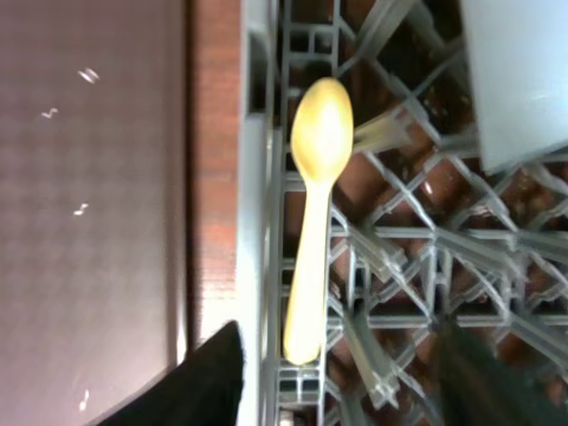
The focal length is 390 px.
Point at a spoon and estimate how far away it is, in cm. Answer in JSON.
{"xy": [323, 122], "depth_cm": 19.5}
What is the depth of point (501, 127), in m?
0.14
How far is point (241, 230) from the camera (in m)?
0.14
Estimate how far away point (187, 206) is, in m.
0.23
